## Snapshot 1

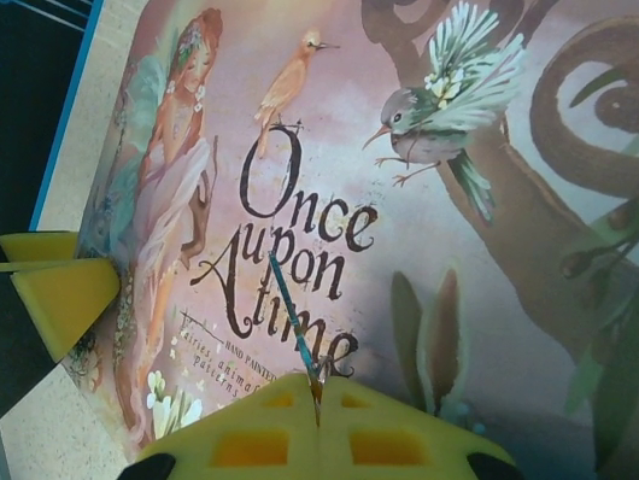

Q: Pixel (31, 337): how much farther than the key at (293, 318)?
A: 4.7 centimeters
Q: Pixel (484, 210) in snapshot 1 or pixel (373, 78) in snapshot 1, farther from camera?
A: pixel (373, 78) in snapshot 1
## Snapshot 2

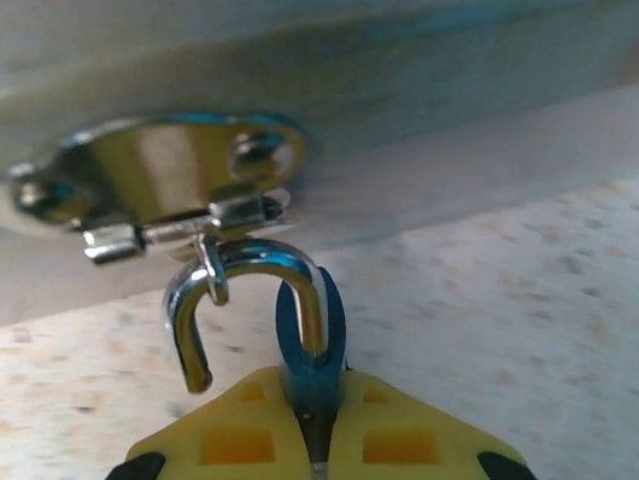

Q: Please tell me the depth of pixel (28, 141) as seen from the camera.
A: 4.5 centimeters
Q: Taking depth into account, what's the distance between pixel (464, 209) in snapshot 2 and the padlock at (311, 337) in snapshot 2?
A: 5.3 centimeters
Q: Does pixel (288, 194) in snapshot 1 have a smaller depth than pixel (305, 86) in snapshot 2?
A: no
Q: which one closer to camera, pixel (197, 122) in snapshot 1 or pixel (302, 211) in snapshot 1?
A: pixel (302, 211) in snapshot 1
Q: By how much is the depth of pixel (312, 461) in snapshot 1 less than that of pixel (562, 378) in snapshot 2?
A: 4.7 centimeters
